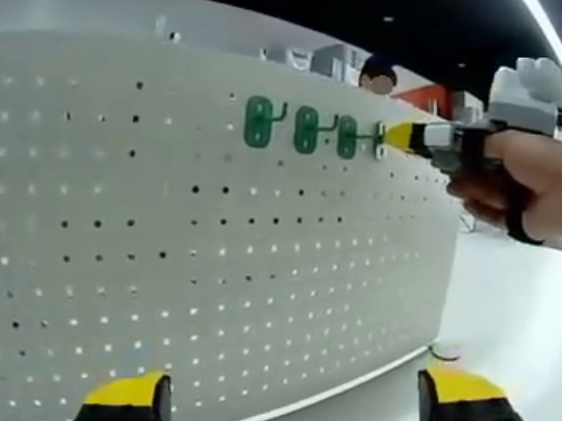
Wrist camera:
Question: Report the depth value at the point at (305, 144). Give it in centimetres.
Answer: roughly 31.0 cm

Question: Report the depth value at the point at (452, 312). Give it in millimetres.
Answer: roughly 663 mm

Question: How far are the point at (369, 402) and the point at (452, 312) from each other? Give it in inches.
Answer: roughly 15.7 in

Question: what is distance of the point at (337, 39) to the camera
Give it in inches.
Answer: roughly 130.2 in

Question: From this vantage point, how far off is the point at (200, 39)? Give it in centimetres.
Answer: roughly 261.1 cm

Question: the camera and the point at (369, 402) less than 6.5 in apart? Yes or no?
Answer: no

